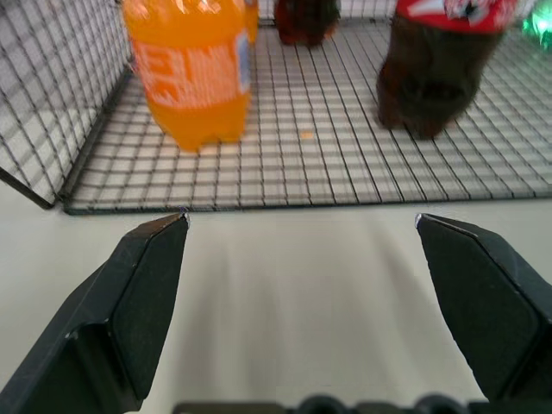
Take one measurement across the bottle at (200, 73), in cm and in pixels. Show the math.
True size ≈ 6.0 cm
Opposite edges: (140, 76), (248, 71)
Size in the image = √((248 - 140)² + (76 - 71)²) = 108 px
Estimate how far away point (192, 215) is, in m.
0.183
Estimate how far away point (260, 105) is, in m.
0.259
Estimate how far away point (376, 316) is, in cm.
14.2
